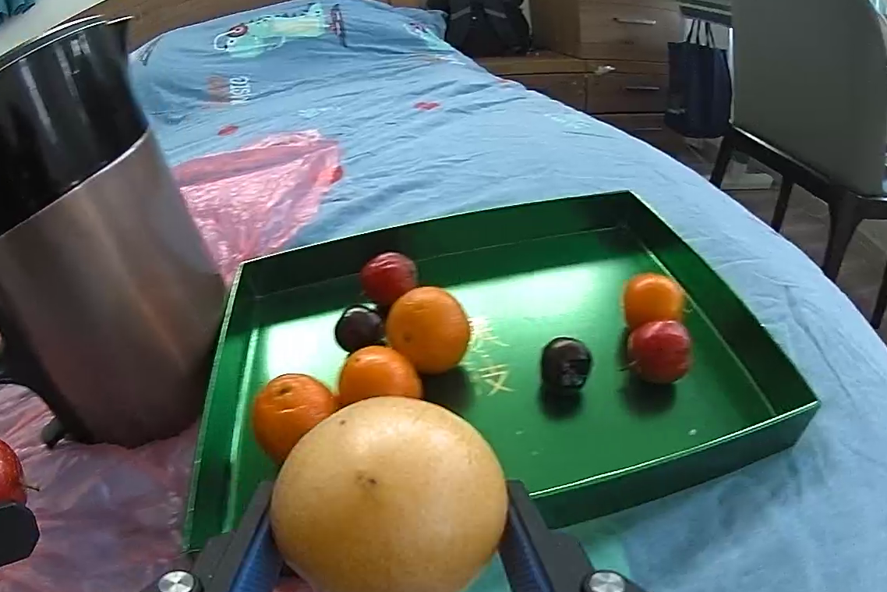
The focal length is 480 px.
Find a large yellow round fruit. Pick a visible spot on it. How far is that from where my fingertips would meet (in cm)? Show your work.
Where the fingertips would meet: pixel (393, 498), depth ≈ 12.9 cm
Large yellow round fruit: pixel (389, 505), depth ≈ 8.6 cm
Forward = object depth - fingertip depth = 8.6 - 12.9 = -4.3 cm
Right of the fingertips ≈ -0.1 cm
Down from the fingertips ≈ -1.1 cm
Total distance = sqrt(forward^2 + right^2 + down^2) = sqrt((-4.3)^2 + (-0.1)^2 + (-1.1)^2) = 4.4 cm
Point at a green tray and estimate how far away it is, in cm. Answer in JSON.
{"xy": [536, 273], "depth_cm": 30.9}
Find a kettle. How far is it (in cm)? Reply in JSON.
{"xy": [43, 179], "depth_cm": 16.4}
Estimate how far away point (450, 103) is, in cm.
68.7
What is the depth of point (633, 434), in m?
0.211
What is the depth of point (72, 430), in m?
0.264
